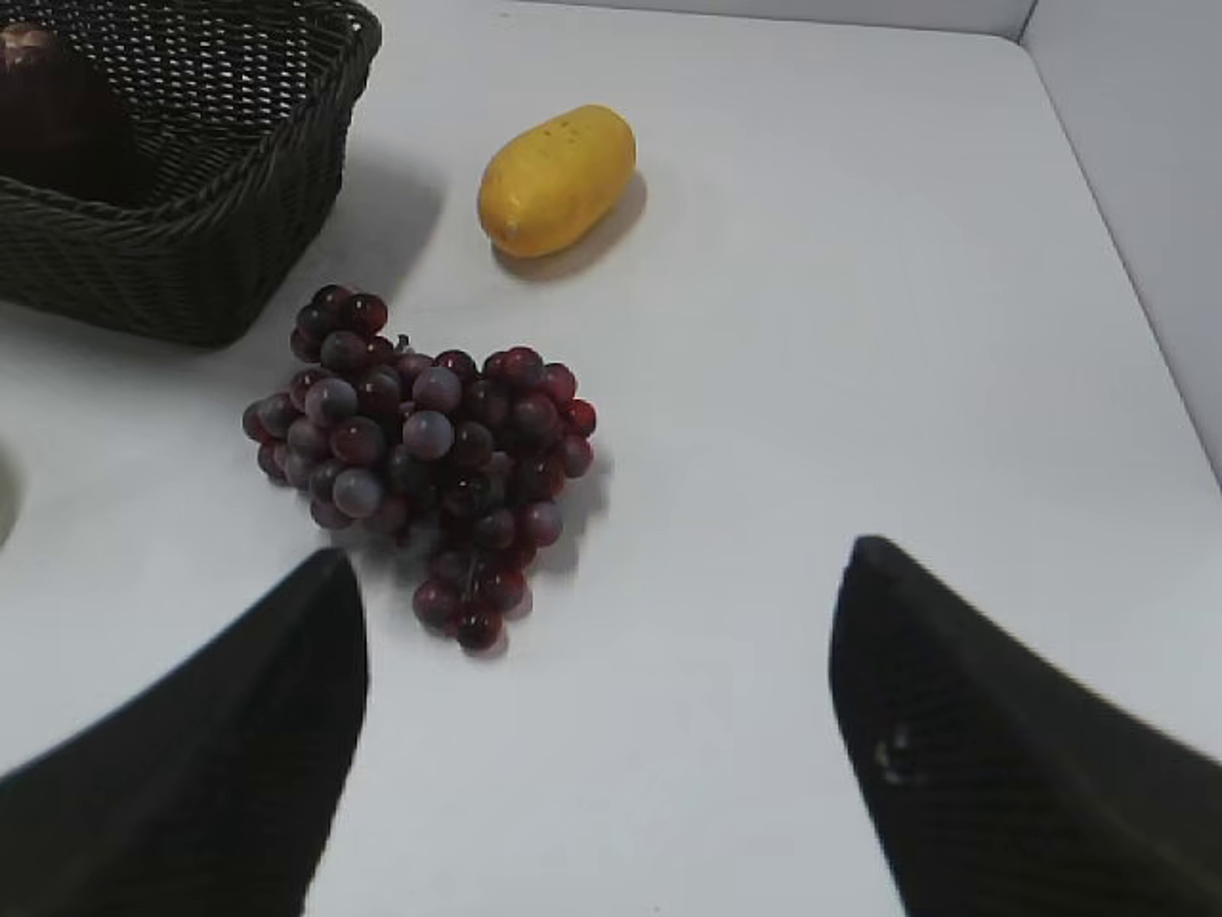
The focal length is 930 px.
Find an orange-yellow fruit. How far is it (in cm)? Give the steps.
Pixel: (554, 182)
Edges: (532, 129), (585, 235)
Span in pixels = sqrt((585 - 532)**2 + (235 - 129)**2) = 119 px
Actual span ~ 6.3 cm
Distance from the camera = focal length * actual span / span in pixels = 930 * 6.3 / 119 = 49.2 cm
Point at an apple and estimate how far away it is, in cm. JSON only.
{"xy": [60, 117], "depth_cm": 44.0}
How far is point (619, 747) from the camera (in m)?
0.347
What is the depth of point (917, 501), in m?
0.414
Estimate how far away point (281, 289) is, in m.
0.493
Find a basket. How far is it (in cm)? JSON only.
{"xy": [210, 268], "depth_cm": 40.9}
